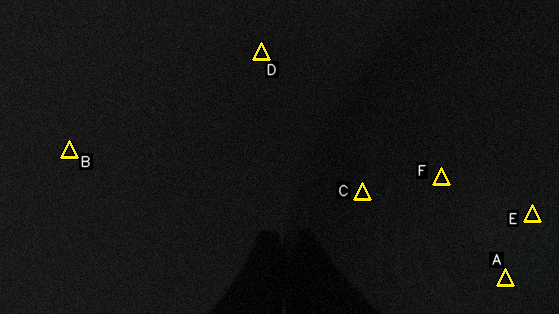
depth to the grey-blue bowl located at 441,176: 152 mm
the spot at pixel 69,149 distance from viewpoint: 233 mm
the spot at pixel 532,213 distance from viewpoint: 169 mm
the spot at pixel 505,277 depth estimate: 175 mm
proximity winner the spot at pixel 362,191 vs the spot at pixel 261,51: the spot at pixel 362,191
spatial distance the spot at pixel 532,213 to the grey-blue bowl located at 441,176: 50 mm
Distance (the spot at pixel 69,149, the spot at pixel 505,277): 228 mm
